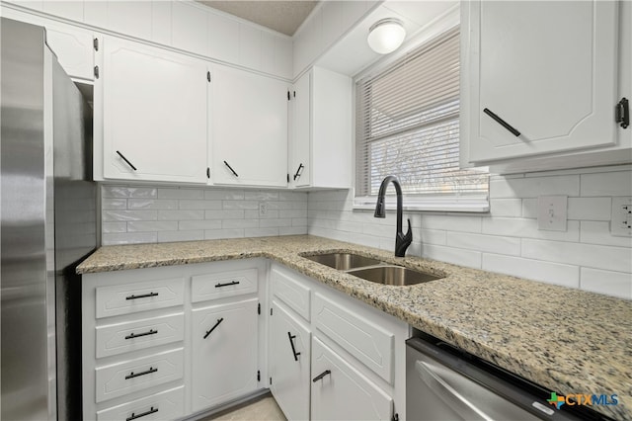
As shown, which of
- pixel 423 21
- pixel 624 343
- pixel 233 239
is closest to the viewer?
pixel 624 343

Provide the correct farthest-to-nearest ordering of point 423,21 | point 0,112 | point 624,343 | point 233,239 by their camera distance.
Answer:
point 233,239, point 423,21, point 0,112, point 624,343

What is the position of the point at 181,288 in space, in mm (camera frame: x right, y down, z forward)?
(-725, 417, 1450)

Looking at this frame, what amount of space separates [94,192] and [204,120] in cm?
81

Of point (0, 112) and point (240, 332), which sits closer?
point (0, 112)

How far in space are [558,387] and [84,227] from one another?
1905 mm

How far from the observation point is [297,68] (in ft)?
6.89

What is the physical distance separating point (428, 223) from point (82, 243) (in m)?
1.81

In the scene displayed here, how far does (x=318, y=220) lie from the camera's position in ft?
7.96

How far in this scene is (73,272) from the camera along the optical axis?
125 cm

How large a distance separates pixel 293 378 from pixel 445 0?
200 centimetres

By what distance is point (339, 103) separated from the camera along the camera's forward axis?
202 cm

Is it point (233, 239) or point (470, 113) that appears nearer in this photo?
point (470, 113)

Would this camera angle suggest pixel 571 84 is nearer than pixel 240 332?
Yes

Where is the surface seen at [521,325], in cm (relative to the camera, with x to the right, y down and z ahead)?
(49, 28, 65)

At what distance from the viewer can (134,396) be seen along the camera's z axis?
1364 millimetres

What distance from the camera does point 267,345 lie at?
168 cm

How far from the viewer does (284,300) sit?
1468mm

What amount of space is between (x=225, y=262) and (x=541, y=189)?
1.53 meters

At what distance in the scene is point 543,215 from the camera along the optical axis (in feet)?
3.32

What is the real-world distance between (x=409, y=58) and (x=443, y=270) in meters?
1.25

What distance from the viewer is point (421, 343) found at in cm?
71

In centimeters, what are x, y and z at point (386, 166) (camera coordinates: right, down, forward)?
(48, -30, 182)
